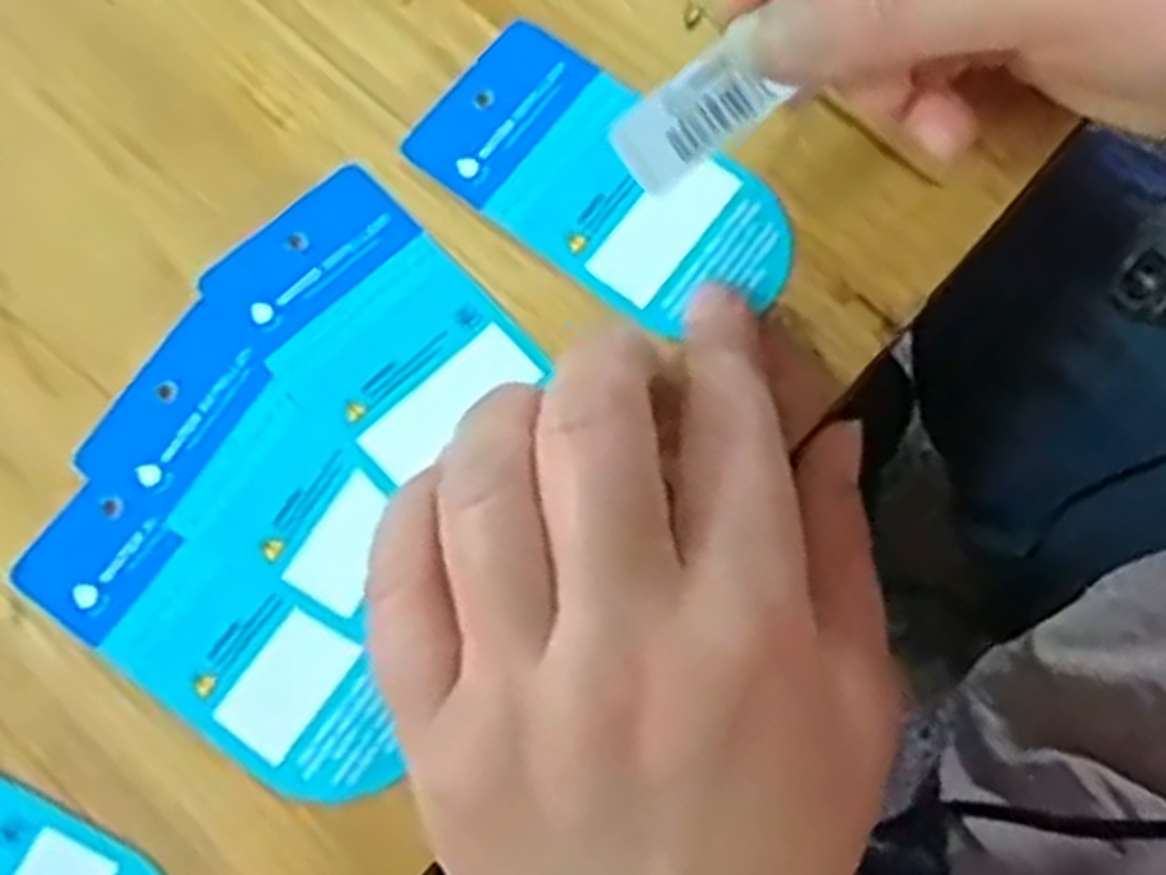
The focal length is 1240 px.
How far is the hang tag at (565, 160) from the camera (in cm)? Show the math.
Opposite edges: (453, 84), (770, 306)
True size ≈ 9.3 cm
Size in pixels = √((770 - 453)² + (306 - 84)²) = 387 px
Distance from the camera = focal length · true size / size in pixels = 1240 · 9.3 / 387 = 29.8 cm
